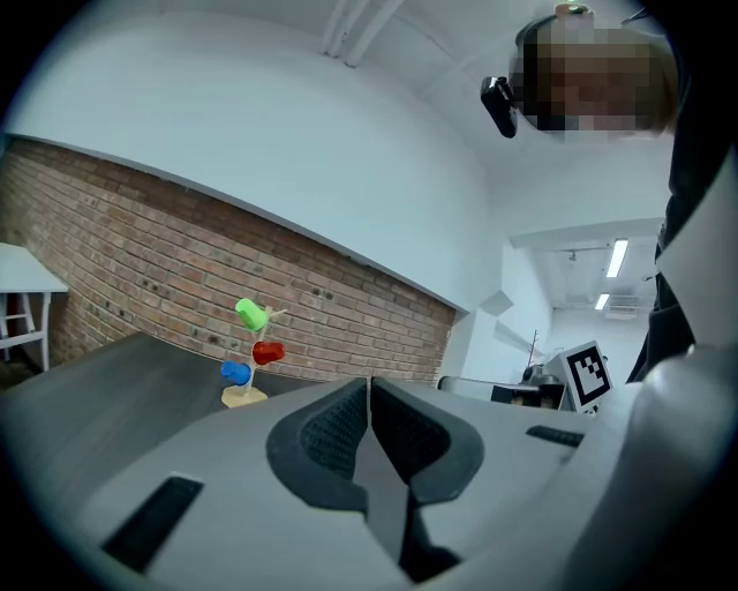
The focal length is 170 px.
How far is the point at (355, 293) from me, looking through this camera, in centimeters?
Approximately 95.6 centimeters.
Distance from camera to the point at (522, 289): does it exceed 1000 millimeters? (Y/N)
Y
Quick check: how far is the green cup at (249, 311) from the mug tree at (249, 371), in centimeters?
Looks like 21.0 centimeters.
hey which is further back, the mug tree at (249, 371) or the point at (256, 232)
The point at (256, 232), it's more distant.
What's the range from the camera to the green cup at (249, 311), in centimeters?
42.7 centimeters.
